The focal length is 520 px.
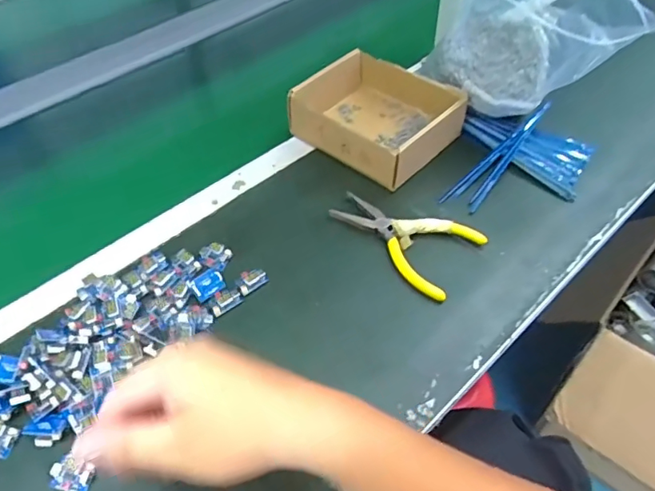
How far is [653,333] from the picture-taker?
0.894m

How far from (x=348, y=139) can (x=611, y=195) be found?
294 mm

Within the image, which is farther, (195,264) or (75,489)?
(195,264)

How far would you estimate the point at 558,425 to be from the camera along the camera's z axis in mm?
850

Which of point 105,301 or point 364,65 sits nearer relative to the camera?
point 105,301

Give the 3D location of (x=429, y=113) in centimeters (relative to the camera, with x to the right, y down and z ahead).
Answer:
(12.4, -16.2, 64.6)

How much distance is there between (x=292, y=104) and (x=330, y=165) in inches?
3.33

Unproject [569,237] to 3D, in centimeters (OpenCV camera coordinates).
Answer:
(24.6, -0.9, 54.1)

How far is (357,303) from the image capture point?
486 millimetres

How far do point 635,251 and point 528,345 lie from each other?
0.363 m

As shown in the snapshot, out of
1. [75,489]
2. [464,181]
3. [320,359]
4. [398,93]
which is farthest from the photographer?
[398,93]

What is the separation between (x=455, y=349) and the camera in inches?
17.94

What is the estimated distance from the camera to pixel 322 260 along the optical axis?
51.4cm

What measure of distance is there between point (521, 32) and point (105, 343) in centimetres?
56.6

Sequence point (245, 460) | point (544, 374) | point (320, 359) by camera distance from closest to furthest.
point (245, 460) → point (320, 359) → point (544, 374)

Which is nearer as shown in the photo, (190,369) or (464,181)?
(190,369)

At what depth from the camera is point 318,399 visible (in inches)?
12.09

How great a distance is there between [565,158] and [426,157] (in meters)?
0.161

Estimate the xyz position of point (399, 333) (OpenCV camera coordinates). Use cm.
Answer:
(6.3, 7.8, 46.5)

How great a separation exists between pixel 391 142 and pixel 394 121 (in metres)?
0.046

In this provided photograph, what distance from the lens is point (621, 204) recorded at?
1.873 ft

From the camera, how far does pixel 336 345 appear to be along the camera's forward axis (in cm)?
45.5

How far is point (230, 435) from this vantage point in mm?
300
